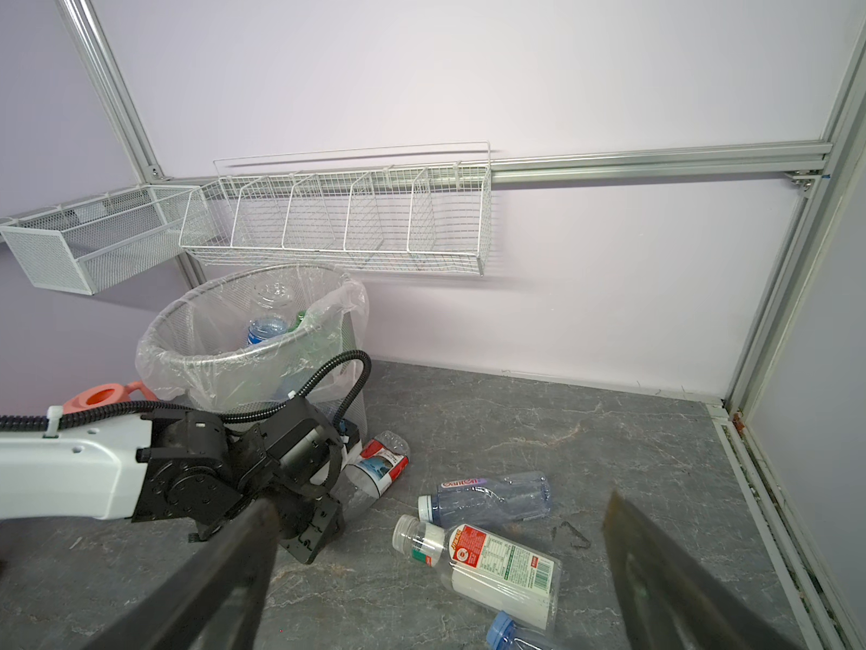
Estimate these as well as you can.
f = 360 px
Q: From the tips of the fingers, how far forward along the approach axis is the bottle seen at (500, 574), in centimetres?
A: Roughly 17.6 centimetres.
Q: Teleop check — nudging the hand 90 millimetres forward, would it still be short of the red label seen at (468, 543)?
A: yes
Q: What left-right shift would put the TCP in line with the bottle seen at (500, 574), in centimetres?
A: About 7.1 centimetres right, I think.
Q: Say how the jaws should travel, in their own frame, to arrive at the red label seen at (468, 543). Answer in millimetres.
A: Move 38 millimetres right, 336 millimetres down and 210 millimetres forward.
